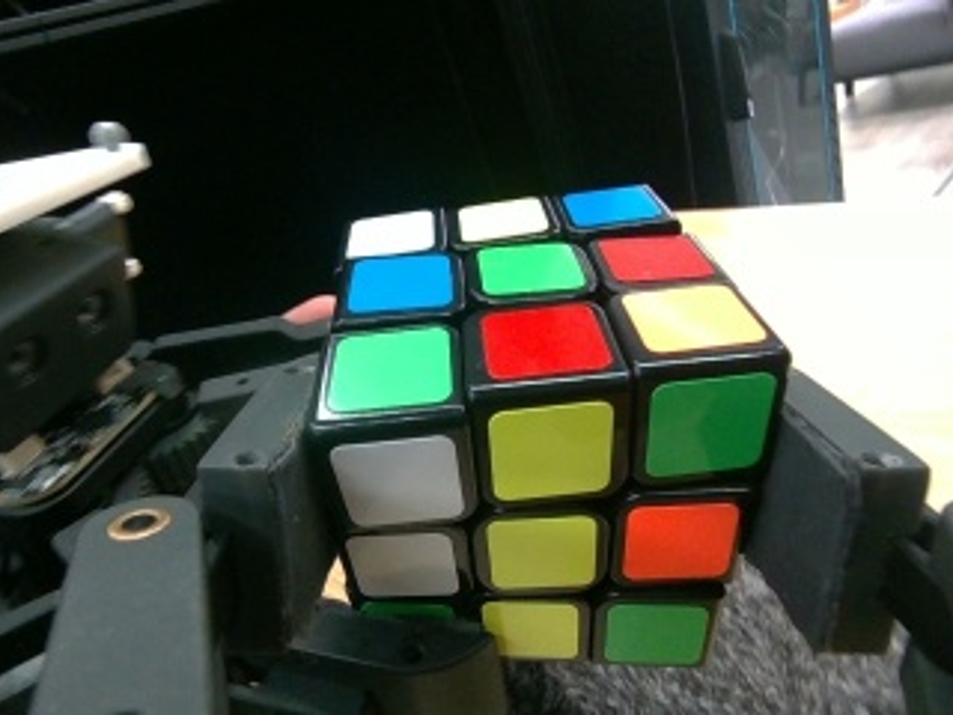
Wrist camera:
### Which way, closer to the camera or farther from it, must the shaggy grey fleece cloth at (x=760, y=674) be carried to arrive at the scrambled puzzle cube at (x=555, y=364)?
closer

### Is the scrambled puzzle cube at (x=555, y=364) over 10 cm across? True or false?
false

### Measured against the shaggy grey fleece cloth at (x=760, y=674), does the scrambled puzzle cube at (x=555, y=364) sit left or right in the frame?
left

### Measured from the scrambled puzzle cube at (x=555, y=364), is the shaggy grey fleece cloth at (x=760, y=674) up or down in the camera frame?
down

